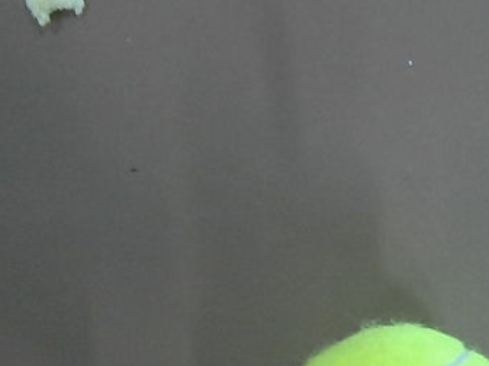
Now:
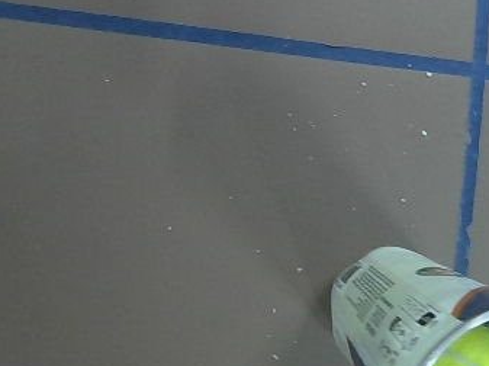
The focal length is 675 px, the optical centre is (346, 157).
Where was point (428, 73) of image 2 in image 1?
out of view
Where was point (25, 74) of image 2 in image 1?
[262, 73]
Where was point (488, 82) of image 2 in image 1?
out of view
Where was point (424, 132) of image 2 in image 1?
out of view
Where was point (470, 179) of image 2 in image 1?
out of view
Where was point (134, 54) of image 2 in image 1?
[453, 6]
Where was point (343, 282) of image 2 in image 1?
out of view
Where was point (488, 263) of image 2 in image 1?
out of view
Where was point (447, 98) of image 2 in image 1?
out of view
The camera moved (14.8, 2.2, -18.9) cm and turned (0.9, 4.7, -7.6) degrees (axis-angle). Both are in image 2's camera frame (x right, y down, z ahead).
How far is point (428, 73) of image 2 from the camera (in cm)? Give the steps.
In image 1: out of view, so can't triangulate
Depth by eye ≈ 42.8 cm
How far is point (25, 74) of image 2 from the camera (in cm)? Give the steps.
In image 1: (262, 73)
Lens distortion: small
With the camera's turn undone = (262, 73) rotated by (-0.9, -4.7, 7.6) degrees = (217, 69)
Shift in x = 217 − 25 = 192 px
Pixels from centre = 217 − 346 = -129 px
Depth = (focal length × move right − pixels from centre × move ahead) / shift = (675 × 14.8 − (-129) × (-18.9)) / 192 = (9990 − 2438.1) / 192 = 7551.9 / 192 = 39.3 cm
